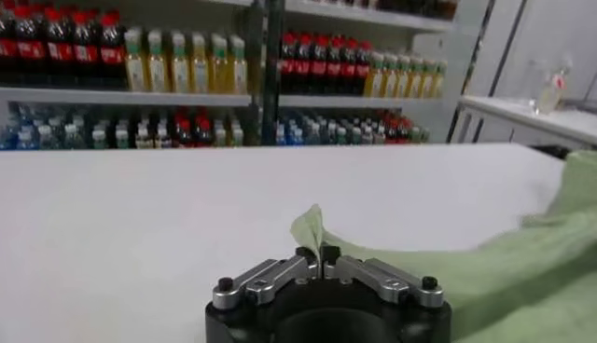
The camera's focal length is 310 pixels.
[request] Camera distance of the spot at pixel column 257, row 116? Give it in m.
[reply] 1.168
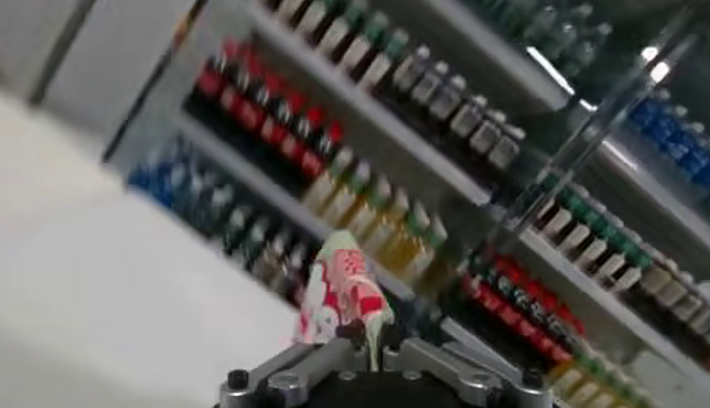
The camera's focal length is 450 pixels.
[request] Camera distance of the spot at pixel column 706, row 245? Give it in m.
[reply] 1.396
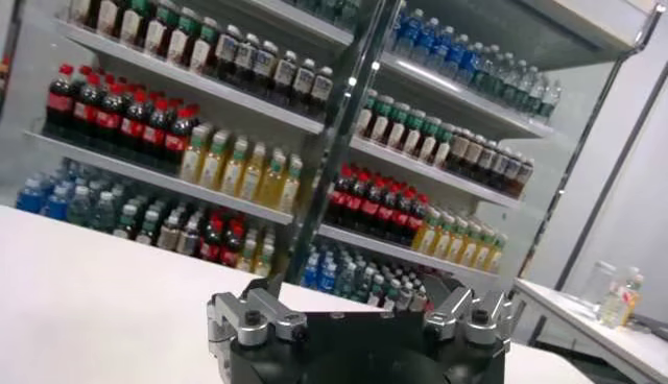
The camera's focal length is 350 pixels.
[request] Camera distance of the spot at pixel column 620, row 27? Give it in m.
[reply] 1.295
